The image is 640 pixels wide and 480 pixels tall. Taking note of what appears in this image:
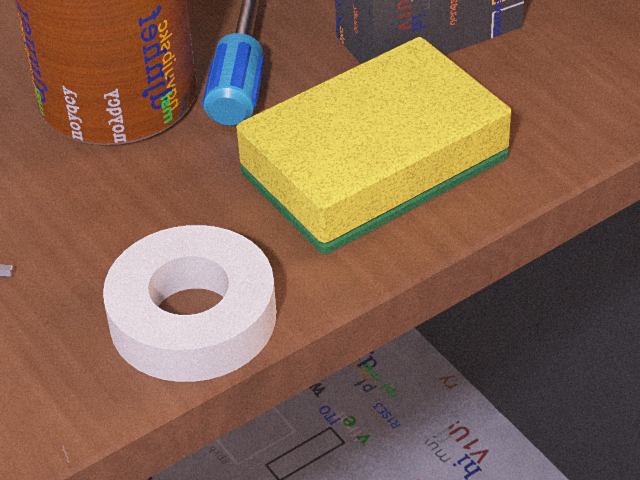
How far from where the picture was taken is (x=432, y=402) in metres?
1.61

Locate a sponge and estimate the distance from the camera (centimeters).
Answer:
(373, 143), 66.3 centimeters

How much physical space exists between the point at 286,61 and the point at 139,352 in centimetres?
19.8

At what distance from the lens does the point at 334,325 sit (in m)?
0.63

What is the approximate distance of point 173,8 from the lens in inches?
26.77

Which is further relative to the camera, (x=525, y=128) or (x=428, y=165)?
(x=525, y=128)

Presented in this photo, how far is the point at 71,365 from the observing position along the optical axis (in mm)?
622

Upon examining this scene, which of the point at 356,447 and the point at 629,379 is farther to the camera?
the point at 356,447

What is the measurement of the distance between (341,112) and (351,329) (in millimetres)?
99

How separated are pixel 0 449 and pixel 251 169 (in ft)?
0.55

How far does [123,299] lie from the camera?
24.42 inches

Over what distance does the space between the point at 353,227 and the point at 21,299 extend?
5.52 inches

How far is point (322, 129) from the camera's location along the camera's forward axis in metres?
0.67

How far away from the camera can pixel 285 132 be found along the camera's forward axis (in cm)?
67.0

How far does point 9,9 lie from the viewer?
788 millimetres

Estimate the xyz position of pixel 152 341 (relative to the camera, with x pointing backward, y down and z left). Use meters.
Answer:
(-0.604, 0.039, 0.064)

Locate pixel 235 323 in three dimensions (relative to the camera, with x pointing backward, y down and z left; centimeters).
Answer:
(-60.9, 3.2, 3.3)

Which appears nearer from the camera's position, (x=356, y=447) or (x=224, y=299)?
(x=224, y=299)
